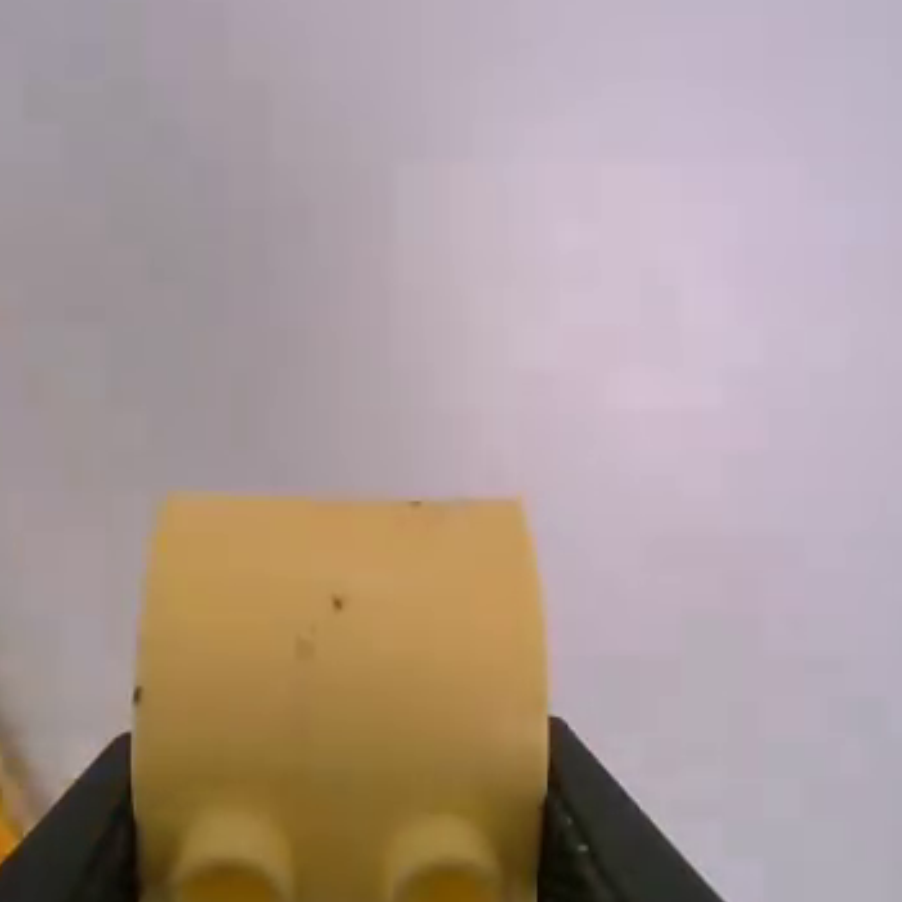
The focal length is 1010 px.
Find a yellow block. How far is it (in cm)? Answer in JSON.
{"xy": [343, 679], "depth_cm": 7.4}
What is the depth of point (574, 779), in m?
0.078
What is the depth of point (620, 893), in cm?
6.2
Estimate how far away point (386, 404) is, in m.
0.270
